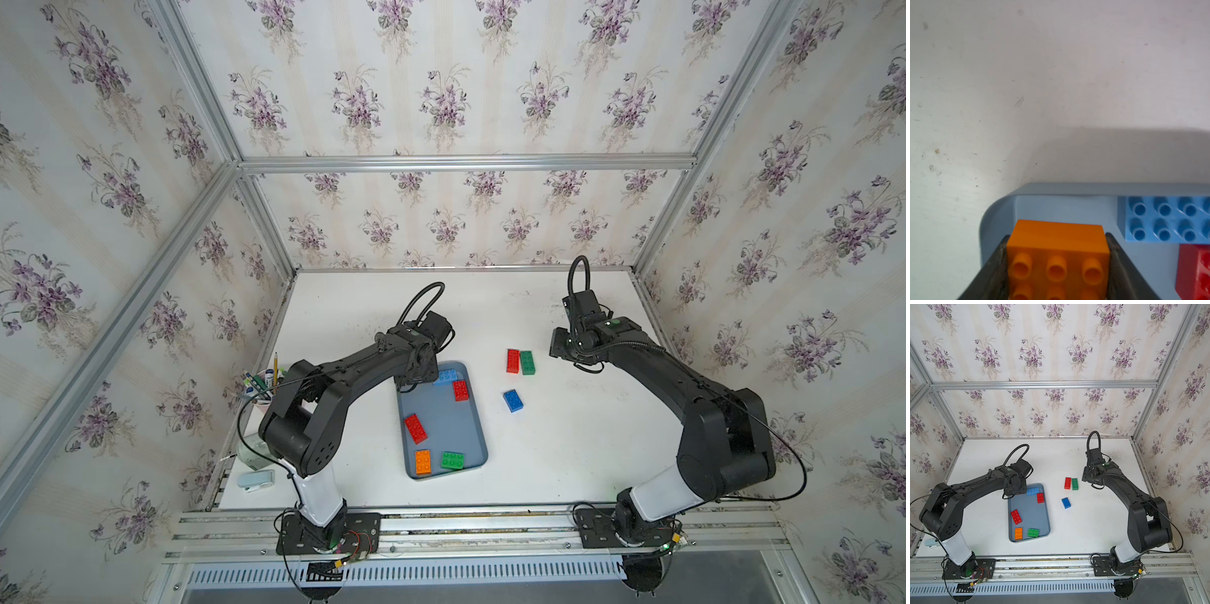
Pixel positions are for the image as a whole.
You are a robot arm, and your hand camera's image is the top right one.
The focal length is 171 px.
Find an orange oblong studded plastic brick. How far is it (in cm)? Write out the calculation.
Position in the image: (1057, 258)
Endpoints: (1007, 259), (1108, 259)
Apparent size = 1108 - 1007 = 101 px
Physical size ≈ 4.6 cm
Depth = focal length · physical size / apparent size = 171 · 4.6 / 101 = 7.8 cm
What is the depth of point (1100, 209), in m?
0.14
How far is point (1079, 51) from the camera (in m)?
0.13
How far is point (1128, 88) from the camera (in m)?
0.13
